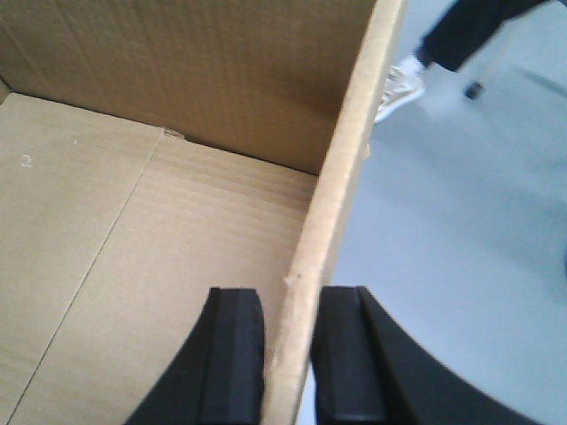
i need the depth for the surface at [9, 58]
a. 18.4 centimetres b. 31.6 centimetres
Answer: b
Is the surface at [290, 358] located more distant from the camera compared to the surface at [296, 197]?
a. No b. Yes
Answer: a
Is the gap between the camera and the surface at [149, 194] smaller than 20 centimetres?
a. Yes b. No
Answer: b
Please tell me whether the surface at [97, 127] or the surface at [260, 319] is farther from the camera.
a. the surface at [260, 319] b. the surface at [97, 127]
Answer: b
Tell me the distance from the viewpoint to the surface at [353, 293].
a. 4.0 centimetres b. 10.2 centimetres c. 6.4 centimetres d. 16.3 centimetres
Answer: b
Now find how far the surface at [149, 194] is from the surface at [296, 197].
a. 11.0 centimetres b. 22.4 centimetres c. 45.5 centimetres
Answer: a
